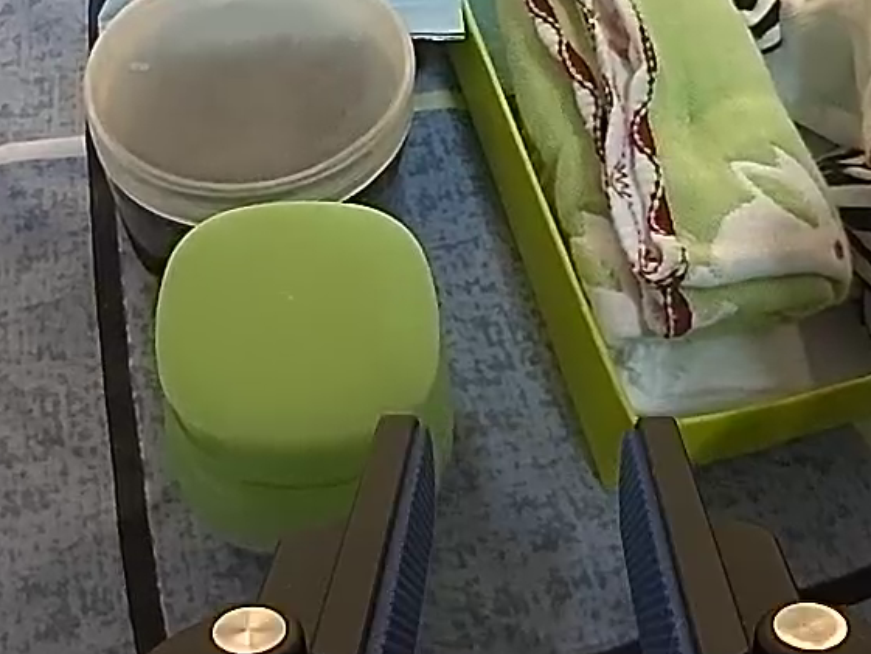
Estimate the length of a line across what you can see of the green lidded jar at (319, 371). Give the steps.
Real size ≈ 4.7 cm
Edge pixels: (160, 389), (445, 358)
Size in pixels = √((445 - 160)² + (389 - 358)²) = 287 px
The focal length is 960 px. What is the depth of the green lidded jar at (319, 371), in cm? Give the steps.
Depth = focal length · real size / size in pixels = 960 · 4.7 / 287 = 15.7 cm
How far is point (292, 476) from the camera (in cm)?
14.6
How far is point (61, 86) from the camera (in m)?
0.257
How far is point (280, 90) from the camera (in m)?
0.190
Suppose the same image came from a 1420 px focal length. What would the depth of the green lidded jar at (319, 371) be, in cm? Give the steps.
Depth = focal length · real size / size in pixels = 1420 · 4.7 / 287 = 23.3 cm
